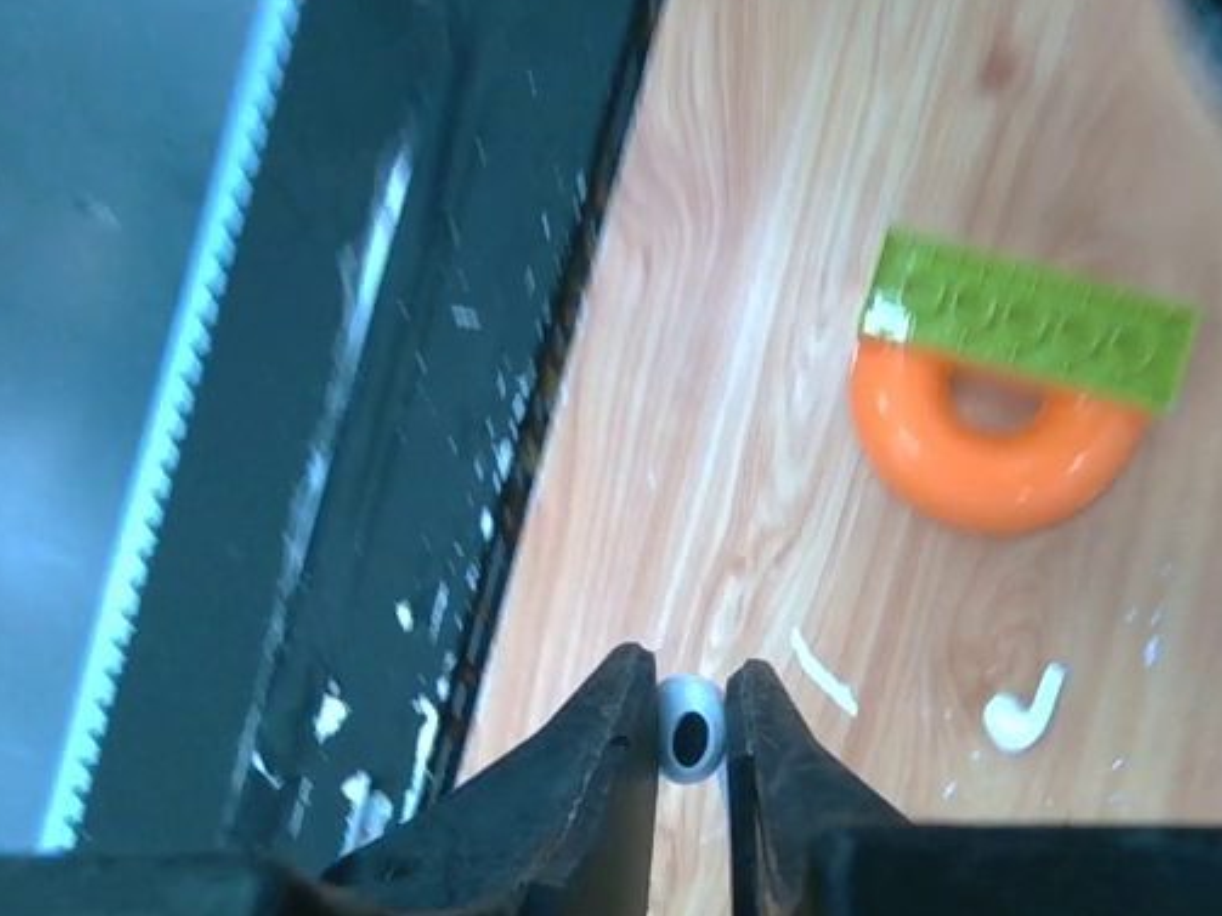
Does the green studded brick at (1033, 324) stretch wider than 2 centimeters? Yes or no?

yes

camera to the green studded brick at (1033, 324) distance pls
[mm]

~316 millimeters

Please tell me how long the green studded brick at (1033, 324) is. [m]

~0.095 meters

